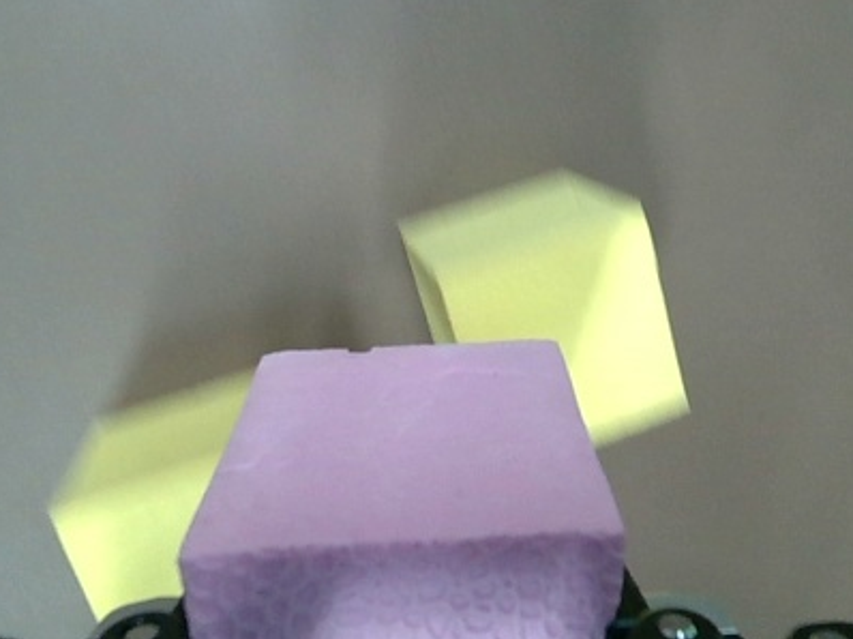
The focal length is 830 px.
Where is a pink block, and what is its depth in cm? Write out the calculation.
Position in the image: (399, 562)
Opposite edges: (182, 555), (622, 542)
Size in the image = √((622 - 182)² + (555 - 542)²) = 440 px
Actual size ≈ 5.9 cm
Depth = focal length × actual size / size in the image = 830 × 5.9 / 440 = 11.1 cm
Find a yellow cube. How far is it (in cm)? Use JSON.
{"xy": [129, 498], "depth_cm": 21.0}
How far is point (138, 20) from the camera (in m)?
0.243
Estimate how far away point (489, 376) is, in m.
0.155
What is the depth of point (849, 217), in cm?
30.8
